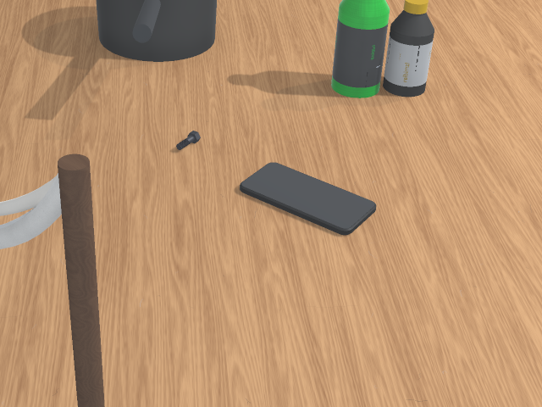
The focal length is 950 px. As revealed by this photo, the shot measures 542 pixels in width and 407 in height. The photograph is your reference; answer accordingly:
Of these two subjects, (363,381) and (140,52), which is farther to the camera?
(140,52)

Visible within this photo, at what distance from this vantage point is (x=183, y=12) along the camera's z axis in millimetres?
1262

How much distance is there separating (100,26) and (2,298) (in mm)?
558

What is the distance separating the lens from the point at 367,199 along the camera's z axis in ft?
3.347

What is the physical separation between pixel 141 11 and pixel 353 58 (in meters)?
0.272

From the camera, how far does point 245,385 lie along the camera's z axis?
79.0cm

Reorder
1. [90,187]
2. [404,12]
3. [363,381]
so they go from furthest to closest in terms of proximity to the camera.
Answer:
[404,12], [363,381], [90,187]

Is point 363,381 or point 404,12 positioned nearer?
point 363,381

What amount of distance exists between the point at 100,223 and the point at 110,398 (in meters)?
0.249

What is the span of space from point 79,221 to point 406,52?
31.02 inches

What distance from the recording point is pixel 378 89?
1.247 m

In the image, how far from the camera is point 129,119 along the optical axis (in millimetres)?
1154

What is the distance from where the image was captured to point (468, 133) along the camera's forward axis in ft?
3.846

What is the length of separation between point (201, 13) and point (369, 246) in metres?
0.481

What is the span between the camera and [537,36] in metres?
1.440

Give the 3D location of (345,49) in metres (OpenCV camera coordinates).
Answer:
(0.096, -0.196, 1.205)

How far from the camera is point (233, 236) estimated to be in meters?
0.964

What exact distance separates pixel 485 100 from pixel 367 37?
0.188 m

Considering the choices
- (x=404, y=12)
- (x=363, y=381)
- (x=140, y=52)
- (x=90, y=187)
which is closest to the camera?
(x=90, y=187)

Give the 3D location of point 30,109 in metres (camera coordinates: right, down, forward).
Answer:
(-0.295, -0.115, 1.162)

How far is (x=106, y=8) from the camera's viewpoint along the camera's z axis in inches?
50.24

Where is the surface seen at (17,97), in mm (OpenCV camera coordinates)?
(-317, -132, 1185)
